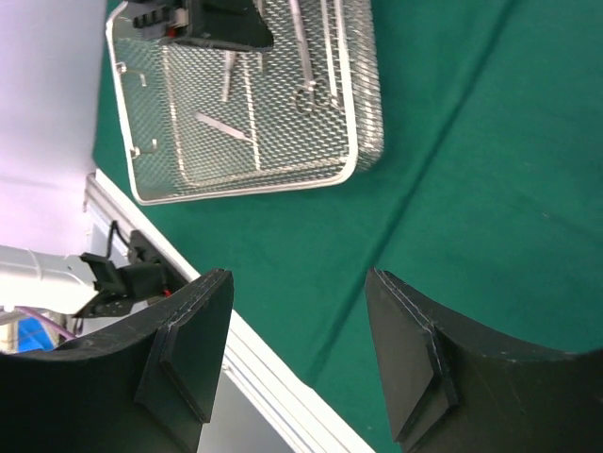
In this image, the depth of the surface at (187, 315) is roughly 9 cm.
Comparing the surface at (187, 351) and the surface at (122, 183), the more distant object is the surface at (122, 183).
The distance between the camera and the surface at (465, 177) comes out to 30 cm.
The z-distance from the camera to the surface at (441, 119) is 30 cm.
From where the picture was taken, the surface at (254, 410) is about 52 cm away.
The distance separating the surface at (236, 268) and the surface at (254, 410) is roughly 21 cm.
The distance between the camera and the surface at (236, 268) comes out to 50 cm.
